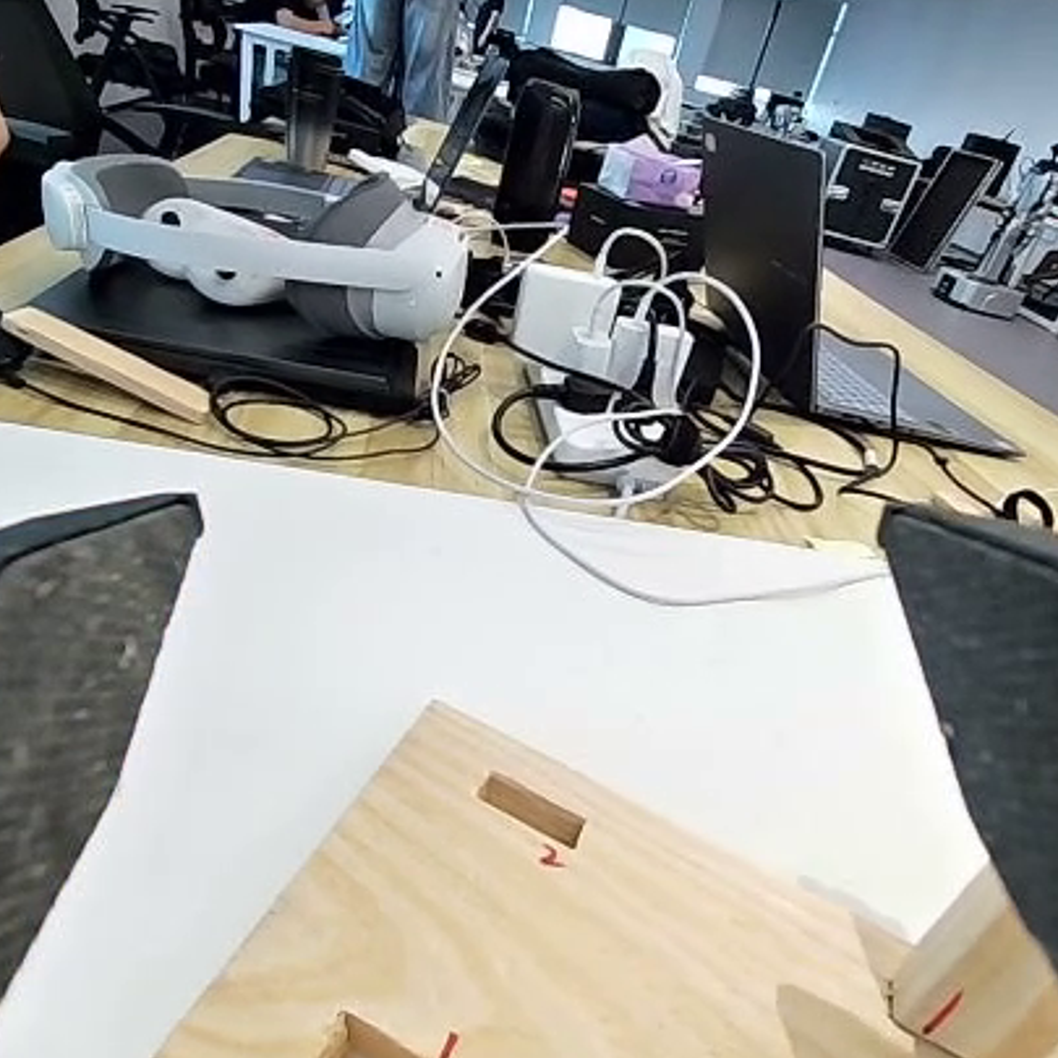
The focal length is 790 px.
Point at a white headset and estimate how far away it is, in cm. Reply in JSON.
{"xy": [374, 270], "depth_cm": 53.3}
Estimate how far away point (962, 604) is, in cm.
7.9
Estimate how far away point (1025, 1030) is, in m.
0.211
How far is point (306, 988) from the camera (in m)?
0.186
